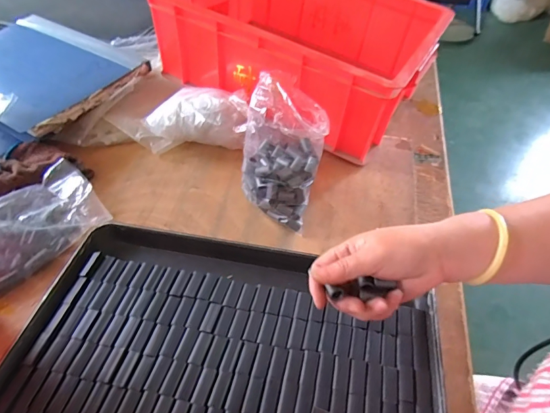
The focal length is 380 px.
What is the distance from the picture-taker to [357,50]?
737 millimetres

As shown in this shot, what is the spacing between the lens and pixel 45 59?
64.8 cm

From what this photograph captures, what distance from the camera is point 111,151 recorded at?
1.928ft

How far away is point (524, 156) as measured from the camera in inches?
70.47

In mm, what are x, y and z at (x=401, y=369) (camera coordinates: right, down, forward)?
(120, 154, 356)

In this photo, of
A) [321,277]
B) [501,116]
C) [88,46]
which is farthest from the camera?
[501,116]

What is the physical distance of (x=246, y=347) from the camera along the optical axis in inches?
14.58

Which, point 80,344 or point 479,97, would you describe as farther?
point 479,97

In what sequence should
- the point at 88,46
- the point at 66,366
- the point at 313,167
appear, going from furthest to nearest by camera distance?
1. the point at 88,46
2. the point at 313,167
3. the point at 66,366

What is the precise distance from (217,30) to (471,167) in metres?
1.521

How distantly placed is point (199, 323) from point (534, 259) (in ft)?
1.044

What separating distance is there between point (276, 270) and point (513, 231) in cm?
24.2

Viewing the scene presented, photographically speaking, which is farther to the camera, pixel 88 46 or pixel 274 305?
pixel 88 46

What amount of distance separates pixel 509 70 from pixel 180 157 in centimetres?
253.6

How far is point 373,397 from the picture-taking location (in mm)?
339

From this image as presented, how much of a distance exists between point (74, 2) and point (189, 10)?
631 millimetres

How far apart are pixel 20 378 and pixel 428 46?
0.621m

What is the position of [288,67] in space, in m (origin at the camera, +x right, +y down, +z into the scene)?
(0.019, -0.193, 0.532)

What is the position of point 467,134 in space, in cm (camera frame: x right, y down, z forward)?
(95.0, -35.2, 184.8)

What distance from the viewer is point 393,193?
0.534m

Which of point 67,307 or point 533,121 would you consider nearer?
point 67,307

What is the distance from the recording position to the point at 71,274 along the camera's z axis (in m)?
0.423

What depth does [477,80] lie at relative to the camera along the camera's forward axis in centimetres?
218.4
